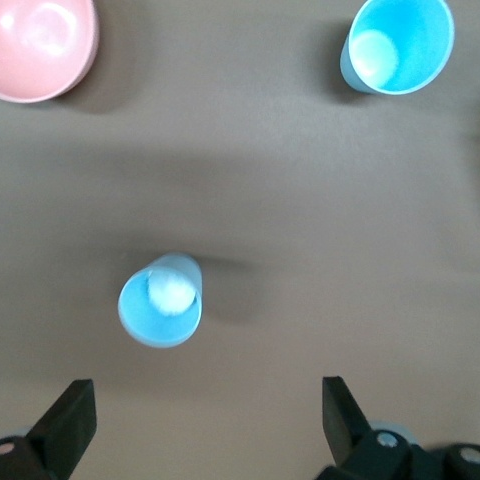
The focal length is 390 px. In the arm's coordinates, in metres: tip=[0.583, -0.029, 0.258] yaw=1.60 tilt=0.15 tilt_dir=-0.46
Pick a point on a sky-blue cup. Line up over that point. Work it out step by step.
Sky-blue cup: at (398, 45)
Where the gripper would land: (240, 236)
Error right in the picture ≈ 0.147 m
Error up in the picture ≈ 0.183 m
Picture right, in the arm's axes = (cos(yaw), sin(yaw)) = (cos(1.60), sin(1.60)) = (-0.029, 1.000)
Picture up, in the arm's axes = (-sin(yaw), cos(yaw)) = (-1.000, -0.029)
Move = error right × picture right + error up × picture up = 0.147 × (-0.029, 1.000) + 0.183 × (-1.000, -0.029) = (-0.187, 0.142) m
New position = tip + move = (0.583, -0.029) + (-0.187, 0.142) = (0.396, 0.113) m
Length of the move = √((-0.187)² + 0.142²) = 0.235 m
Lined up to begin with (within 0.02 m)? 0.235 ≥ 0.02, so no
